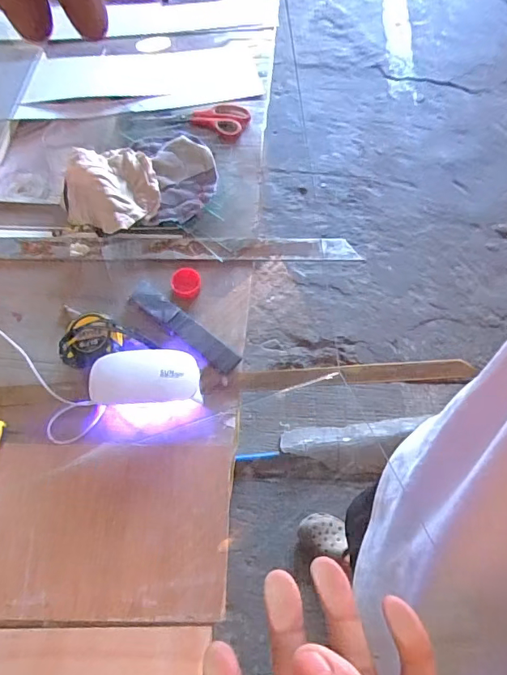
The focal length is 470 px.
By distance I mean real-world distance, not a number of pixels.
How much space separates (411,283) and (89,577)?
1.364 meters

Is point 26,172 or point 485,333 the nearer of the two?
point 26,172

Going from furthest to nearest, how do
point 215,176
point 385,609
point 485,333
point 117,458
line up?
point 485,333 → point 215,176 → point 117,458 → point 385,609

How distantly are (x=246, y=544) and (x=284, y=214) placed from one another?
111.5 cm

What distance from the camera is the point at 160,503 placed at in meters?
0.525

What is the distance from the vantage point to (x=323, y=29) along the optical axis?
2255 mm

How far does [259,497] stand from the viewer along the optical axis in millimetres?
1255

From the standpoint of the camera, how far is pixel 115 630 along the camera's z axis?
0.478 metres

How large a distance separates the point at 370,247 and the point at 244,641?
4.091 ft

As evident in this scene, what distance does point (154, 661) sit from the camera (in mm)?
467

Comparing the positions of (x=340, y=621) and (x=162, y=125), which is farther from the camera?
(x=162, y=125)

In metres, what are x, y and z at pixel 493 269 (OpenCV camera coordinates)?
(0.816, -0.233, 1.592)

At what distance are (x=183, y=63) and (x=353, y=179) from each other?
101.4 cm

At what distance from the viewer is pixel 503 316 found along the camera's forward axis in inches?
59.04

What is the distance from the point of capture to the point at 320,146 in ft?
6.143

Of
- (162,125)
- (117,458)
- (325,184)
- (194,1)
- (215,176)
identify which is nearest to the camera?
(117,458)

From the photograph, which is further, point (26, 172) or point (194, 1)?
point (194, 1)

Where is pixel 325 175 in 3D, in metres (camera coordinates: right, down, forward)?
(0.275, -0.624, 1.799)

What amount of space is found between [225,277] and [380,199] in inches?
50.18

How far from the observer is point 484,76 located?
2074 millimetres

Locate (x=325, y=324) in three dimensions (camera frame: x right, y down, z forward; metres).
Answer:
(0.236, -0.041, 1.524)

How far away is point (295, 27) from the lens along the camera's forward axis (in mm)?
2193

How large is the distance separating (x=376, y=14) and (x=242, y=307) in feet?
7.696
